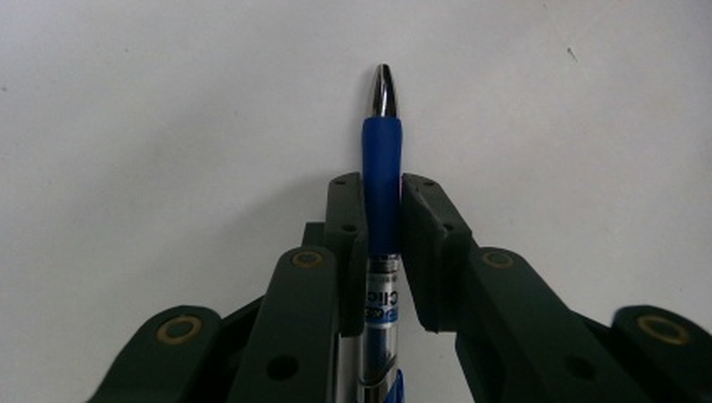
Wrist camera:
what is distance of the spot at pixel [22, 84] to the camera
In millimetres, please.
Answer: Somewhere near 92 mm.
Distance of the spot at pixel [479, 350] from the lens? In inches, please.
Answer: Approximately 2.7 in.
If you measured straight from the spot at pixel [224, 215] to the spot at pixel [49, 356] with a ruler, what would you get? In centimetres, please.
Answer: That's roughly 5.6 cm.
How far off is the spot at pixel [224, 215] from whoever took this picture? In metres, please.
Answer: About 0.103 m.
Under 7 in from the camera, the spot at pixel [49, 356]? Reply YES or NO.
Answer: YES
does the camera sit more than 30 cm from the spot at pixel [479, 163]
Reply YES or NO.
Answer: NO
